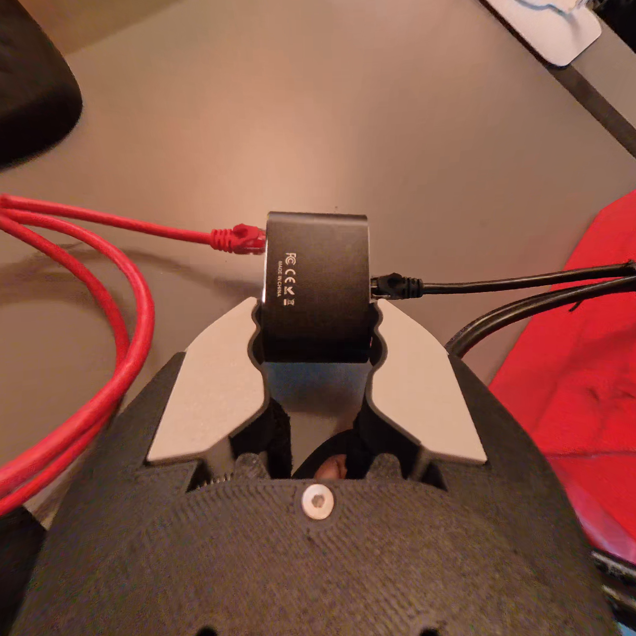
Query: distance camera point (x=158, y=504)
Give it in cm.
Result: 5.2
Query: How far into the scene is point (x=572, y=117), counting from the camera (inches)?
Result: 11.5
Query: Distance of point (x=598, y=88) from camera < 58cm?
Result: Yes.
